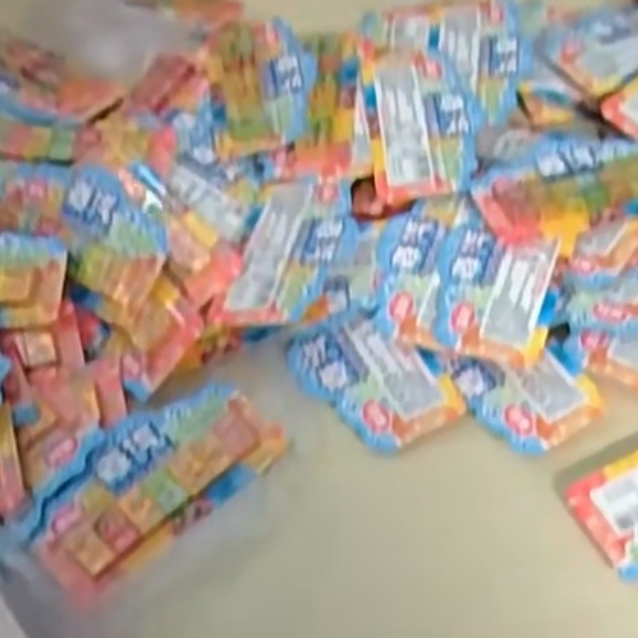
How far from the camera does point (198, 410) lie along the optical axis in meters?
0.558

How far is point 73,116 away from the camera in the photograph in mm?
673

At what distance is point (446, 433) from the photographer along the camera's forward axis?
0.542 meters

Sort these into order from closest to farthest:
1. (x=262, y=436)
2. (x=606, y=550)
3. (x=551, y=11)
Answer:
(x=606, y=550) → (x=262, y=436) → (x=551, y=11)

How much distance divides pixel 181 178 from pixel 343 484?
249mm

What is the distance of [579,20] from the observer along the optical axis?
0.730m

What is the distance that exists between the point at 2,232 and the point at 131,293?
0.096 meters

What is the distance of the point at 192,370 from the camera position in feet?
1.873

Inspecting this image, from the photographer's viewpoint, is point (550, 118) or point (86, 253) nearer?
point (86, 253)

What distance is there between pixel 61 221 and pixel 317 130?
0.183 meters

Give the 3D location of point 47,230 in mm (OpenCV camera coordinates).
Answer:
(-168, -54, 596)

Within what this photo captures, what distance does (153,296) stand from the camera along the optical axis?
1.837 ft

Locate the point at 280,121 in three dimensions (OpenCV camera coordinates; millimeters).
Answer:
(-26, -137, 665)

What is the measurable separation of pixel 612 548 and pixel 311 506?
0.558ft

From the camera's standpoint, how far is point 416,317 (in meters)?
0.566

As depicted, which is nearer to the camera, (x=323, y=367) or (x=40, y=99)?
(x=323, y=367)

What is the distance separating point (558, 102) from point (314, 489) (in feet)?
1.127

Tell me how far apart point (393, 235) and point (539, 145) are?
0.128m

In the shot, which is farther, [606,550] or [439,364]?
[439,364]

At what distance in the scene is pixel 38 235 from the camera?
0.589 metres

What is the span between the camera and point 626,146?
24.64 inches

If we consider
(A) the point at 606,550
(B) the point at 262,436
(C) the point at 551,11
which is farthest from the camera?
(C) the point at 551,11

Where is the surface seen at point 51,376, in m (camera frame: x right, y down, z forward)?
(-0.155, 0.034, 0.550)
